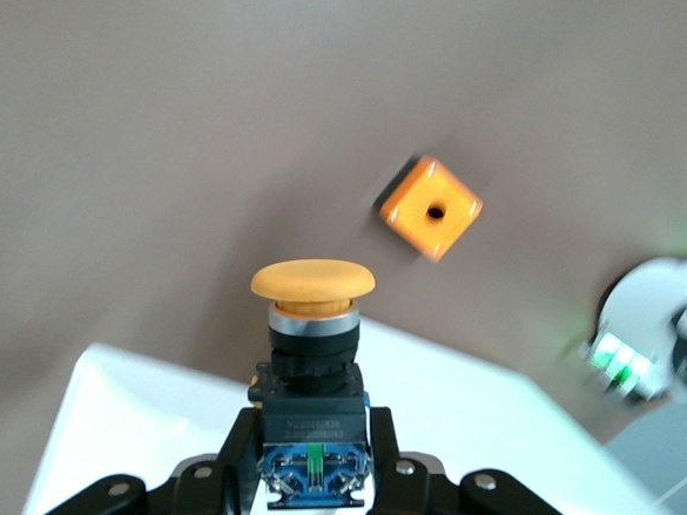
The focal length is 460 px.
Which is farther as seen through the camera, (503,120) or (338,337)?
(503,120)

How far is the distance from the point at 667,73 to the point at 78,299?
0.727 meters

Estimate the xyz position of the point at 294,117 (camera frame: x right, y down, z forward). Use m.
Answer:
(-0.051, -0.146, 0.476)

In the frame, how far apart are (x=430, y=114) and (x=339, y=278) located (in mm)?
402

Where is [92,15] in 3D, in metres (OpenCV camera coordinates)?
(-0.229, -0.220, 0.414)

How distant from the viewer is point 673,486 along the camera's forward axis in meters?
0.794

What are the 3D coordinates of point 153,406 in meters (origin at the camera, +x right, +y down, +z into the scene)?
(-0.124, 0.097, 0.293)

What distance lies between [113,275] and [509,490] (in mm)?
492

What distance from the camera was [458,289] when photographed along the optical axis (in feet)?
1.915

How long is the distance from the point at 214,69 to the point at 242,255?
195 millimetres

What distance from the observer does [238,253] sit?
0.516m

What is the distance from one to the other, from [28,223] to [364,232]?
0.355 m

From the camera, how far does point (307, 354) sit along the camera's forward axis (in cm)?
14.3

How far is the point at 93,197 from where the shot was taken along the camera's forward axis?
0.467 meters

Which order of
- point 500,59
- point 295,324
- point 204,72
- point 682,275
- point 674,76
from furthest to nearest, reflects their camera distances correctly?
point 682,275
point 674,76
point 500,59
point 204,72
point 295,324

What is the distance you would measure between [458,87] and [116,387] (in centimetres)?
43.4

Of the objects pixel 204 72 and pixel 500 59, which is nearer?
pixel 204 72

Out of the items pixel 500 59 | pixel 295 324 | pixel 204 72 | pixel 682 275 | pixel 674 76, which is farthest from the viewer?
pixel 682 275

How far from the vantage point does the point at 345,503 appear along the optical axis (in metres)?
0.146

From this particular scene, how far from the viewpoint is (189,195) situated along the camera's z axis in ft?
1.589

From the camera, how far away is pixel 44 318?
0.500 m

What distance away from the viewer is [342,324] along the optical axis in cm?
14.4

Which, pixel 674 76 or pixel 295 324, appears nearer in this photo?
pixel 295 324
